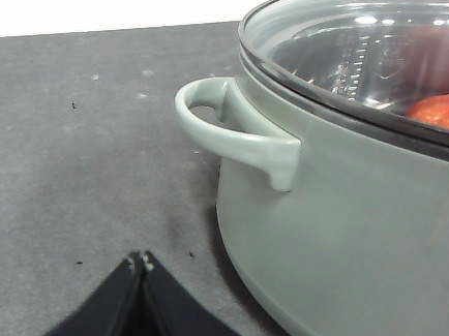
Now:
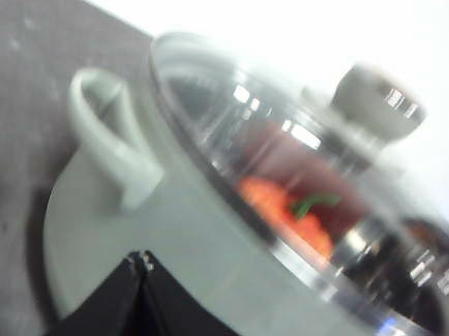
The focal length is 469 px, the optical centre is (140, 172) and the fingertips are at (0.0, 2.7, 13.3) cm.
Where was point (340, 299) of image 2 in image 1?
out of view
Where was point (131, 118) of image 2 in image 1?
[248, 106]
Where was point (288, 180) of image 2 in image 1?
out of view
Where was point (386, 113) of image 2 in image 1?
out of view
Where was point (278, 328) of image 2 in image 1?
out of view
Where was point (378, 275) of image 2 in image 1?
out of view
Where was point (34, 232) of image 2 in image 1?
[220, 249]
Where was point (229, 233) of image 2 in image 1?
[419, 165]
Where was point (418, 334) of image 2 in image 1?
out of view
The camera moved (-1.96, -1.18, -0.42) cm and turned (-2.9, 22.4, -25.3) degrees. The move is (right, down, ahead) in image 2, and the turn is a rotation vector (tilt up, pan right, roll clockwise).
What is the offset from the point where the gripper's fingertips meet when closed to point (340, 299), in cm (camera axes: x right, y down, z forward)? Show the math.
In image 1: out of view, so can't triangulate
Estimated depth ≈ 17.9 cm
Right of the camera = (x − centre x) × depth ÷ focal length = (340 − 140) × 17.9 ÷ 469 = 7.6 cm
Down from the camera = (y − centre y) × depth ÷ focal length = (299 − 172) × 17.9 ÷ 469 = 4.8 cm
From the fingertips = (right, down, depth) − fingertips = (7.6, 4.8, 17.9) − (0.0, 2.7, 13.3) = (7.6, 2.1, 4.6) cm
Would closing now pinch that exact spot? no
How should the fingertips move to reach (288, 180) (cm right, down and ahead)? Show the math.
In image 1: out of view, so can't triangulate
Estimated depth ≈ 33.1 cm
Right of the camera = (x − centre x) × depth ÷ focal length = (288 − 140) × 33.1 ÷ 469 = 10.4 cm
Down from the camera = (y − centre y) × depth ÷ focal length = (180 − 172) × 33.1 ÷ 469 = 0.6 cm
From the fingertips = (right, down, depth) − fingertips = (10.4, 0.6, 33.1) − (0.0, 2.7, 13.3) = (10.4, -2.1, 19.8) cm
Would closing now pinch that exact spot? no
